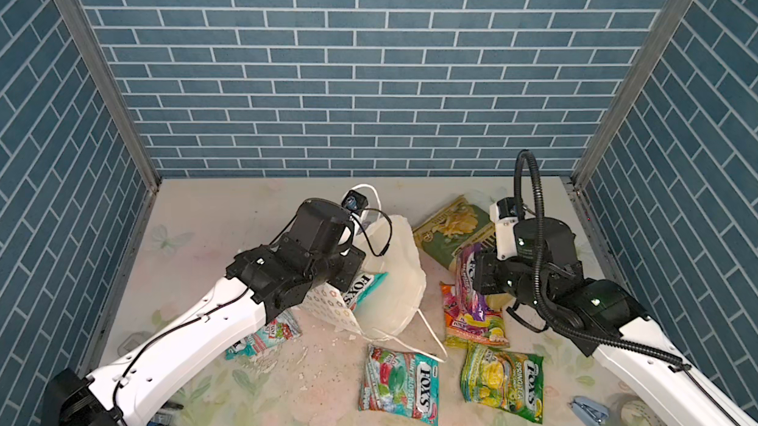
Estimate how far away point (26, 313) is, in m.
0.78
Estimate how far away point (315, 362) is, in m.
0.91
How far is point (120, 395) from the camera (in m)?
0.42
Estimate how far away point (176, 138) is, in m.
1.17
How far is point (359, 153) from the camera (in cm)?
121.1
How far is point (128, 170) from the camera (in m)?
1.15
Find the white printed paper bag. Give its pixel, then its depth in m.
(390, 313), 0.881 m
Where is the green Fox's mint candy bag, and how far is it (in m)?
(285, 328), 0.927 m
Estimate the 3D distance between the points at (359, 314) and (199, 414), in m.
0.36
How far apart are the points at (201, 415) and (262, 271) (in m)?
0.47
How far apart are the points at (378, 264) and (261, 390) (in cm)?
34.9
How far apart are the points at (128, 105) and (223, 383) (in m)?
0.69
